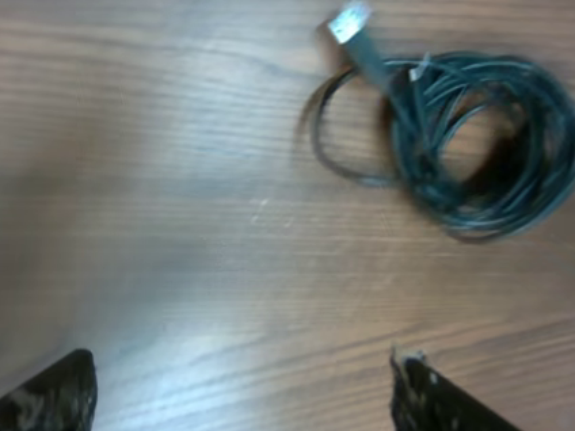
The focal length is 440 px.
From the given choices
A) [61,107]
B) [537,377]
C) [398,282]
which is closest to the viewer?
[61,107]

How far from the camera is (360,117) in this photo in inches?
10.20

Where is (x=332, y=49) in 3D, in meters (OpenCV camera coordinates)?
(0.024, -0.091, 0.246)

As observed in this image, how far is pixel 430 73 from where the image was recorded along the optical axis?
0.246m

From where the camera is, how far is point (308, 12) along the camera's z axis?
0.238 metres

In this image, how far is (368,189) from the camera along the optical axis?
0.269m

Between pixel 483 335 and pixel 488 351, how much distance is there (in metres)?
0.015

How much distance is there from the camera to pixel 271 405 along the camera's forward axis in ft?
0.911

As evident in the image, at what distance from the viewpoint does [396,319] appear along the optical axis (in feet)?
0.968

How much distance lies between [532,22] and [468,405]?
286 millimetres

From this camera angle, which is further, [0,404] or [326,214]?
[326,214]

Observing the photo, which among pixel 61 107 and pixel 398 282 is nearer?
pixel 61 107

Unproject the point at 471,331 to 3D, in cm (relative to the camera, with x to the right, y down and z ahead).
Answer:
(12.8, 8.1, 31.8)

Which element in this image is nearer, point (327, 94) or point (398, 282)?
point (327, 94)

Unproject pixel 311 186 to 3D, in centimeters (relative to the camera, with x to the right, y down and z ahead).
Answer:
(1.3, -1.7, 25.7)

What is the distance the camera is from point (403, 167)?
0.837ft

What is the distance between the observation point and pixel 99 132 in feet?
0.704

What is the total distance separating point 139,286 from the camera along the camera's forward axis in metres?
0.236

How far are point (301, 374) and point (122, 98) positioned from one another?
19.6 cm

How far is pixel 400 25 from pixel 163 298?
0.672ft

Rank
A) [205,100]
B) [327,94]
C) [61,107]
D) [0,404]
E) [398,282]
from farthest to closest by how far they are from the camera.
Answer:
[398,282], [327,94], [205,100], [61,107], [0,404]

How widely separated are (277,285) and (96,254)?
104 millimetres

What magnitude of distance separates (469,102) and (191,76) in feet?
0.556
